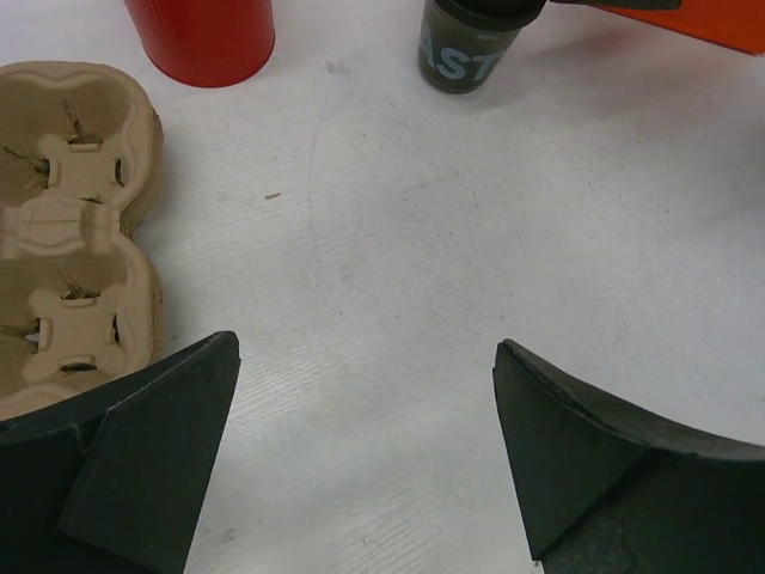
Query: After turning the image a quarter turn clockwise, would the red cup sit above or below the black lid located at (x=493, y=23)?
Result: above
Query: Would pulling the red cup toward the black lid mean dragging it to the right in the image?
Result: yes
